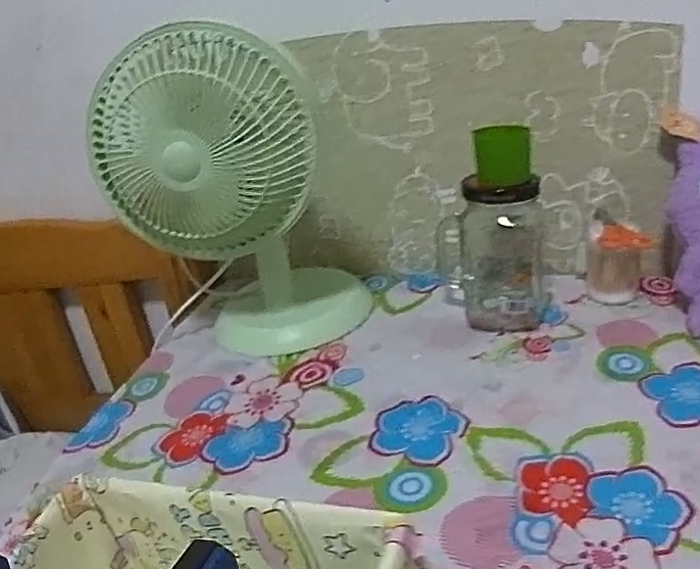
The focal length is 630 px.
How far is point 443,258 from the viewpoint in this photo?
0.726m

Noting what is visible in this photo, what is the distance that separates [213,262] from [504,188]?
0.420m

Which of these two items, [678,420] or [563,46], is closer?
[678,420]

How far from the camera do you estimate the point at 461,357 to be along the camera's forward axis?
55.3 cm

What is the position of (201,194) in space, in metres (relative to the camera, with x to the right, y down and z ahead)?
(-0.125, -0.076, 0.512)

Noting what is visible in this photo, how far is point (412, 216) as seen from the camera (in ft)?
2.349

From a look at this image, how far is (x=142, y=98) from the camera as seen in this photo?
491 millimetres

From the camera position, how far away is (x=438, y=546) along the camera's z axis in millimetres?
356

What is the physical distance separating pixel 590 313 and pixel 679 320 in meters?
0.090

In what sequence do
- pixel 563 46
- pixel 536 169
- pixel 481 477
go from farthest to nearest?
1. pixel 536 169
2. pixel 563 46
3. pixel 481 477

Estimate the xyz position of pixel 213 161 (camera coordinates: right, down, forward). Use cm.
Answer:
(-11.2, -10.0, 49.6)

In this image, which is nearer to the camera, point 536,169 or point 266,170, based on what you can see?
point 266,170

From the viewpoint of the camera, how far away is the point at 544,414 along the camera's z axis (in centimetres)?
45.4

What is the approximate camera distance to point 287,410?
1.722 ft

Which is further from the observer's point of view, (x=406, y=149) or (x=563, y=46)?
(x=406, y=149)

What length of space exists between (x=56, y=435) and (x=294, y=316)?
343 millimetres

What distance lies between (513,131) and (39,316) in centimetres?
76.6

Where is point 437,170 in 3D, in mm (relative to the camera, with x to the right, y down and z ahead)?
(93, -127, 685)

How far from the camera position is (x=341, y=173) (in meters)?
0.721

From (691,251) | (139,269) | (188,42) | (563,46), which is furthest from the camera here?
(139,269)

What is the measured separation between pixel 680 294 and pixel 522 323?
184 millimetres

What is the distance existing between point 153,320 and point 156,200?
0.395m

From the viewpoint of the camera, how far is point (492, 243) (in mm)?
543
